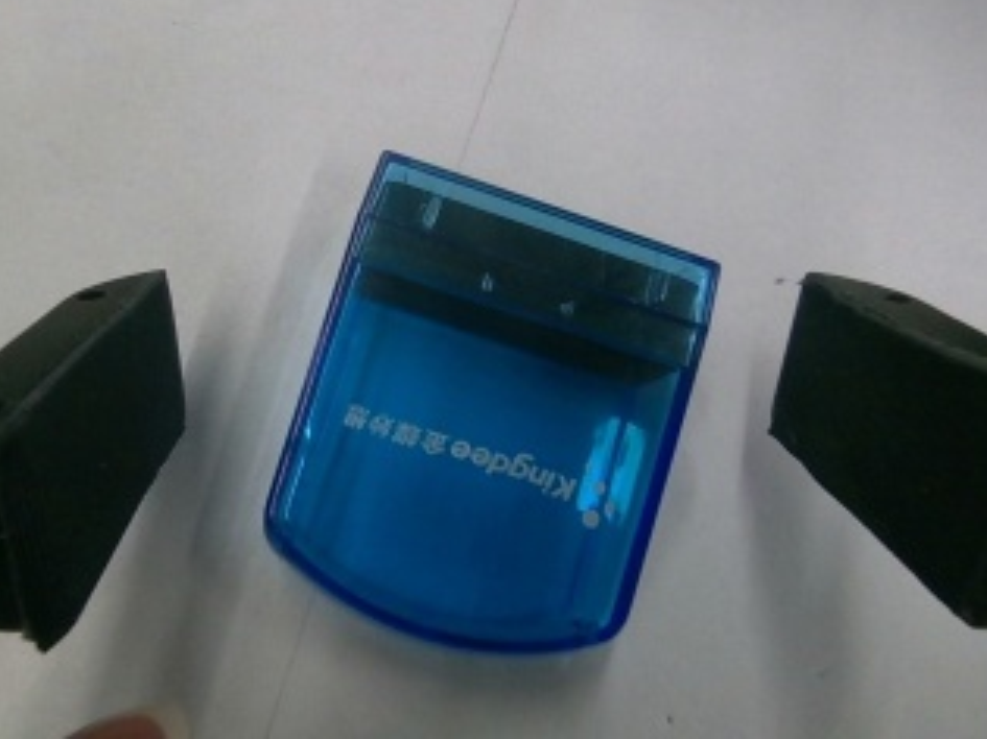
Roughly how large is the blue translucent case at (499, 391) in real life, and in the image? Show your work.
Real size ≈ 5.9 cm
Edges: (422, 635), (557, 211)
Apparent size = √((557 − 422)² + (635 − 211)²) = 445 px
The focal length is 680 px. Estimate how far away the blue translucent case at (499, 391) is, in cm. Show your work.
Distance = focal length × real size ÷ apparent size = 680 × 5.9 ÷ 445 = 9.0 cm
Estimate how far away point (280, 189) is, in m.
0.114
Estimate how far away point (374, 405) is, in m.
0.087
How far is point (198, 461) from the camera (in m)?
0.103
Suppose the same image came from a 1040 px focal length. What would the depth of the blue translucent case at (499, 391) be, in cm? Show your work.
Distance = focal length × real size ÷ apparent size = 1040 × 5.9 ÷ 445 = 13.8 cm
